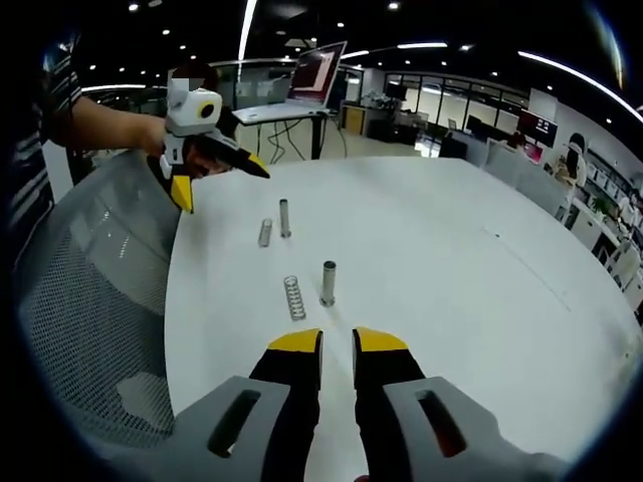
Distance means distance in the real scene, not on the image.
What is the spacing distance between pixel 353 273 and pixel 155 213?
14.00 inches

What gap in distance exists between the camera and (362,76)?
15.119 feet

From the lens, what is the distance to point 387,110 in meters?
4.18

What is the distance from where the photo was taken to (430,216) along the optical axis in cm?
39.8

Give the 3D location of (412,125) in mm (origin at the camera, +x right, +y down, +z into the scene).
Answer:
(1985, -2748, 4330)

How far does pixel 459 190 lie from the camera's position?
549 millimetres

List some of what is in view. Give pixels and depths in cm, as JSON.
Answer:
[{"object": "pin", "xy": [328, 284], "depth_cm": 20.3}]

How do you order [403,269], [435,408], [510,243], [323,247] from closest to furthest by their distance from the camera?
[435,408], [403,269], [323,247], [510,243]

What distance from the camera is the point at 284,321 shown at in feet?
0.66

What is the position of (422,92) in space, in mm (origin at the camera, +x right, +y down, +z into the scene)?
(2426, -3837, 4231)

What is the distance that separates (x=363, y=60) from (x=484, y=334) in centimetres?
660.2

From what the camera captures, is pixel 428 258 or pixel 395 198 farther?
pixel 395 198

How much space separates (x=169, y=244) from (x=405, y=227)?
419 millimetres

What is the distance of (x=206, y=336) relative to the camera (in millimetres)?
174

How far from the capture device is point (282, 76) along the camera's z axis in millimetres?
4014

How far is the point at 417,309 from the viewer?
0.22 meters

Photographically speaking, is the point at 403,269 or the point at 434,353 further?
the point at 403,269

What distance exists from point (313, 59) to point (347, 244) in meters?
0.71
